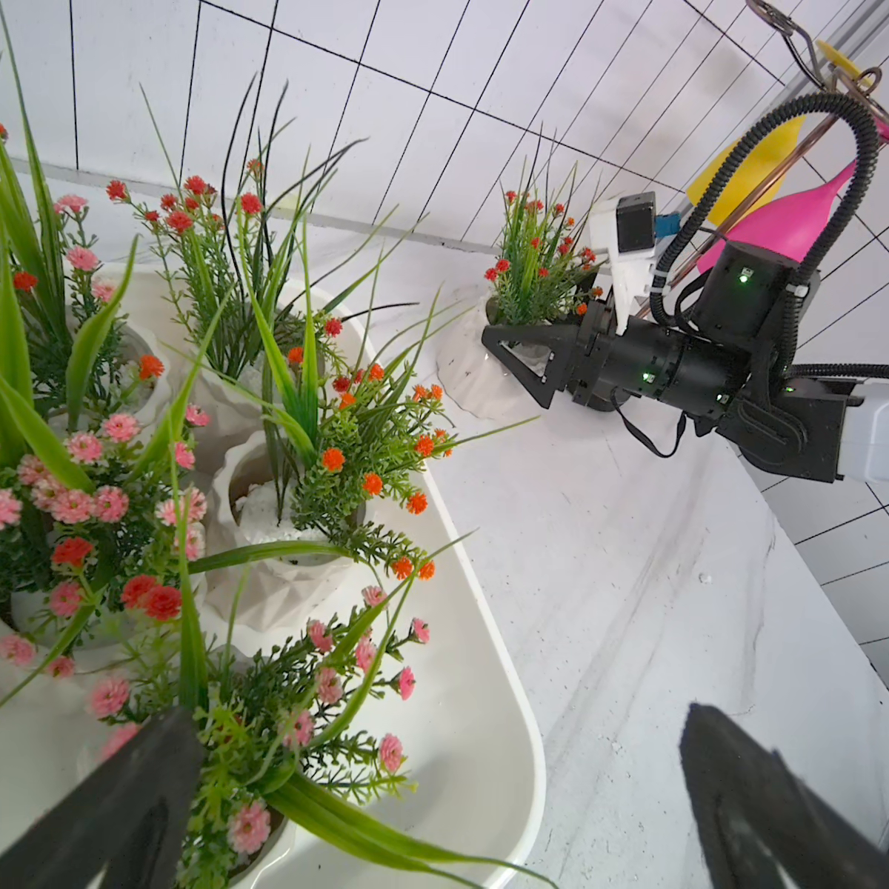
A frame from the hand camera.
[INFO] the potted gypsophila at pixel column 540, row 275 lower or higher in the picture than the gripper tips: higher
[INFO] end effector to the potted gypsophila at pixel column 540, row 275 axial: 35 centimeters
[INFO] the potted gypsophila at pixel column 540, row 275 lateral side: right
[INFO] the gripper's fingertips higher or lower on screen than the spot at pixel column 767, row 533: lower
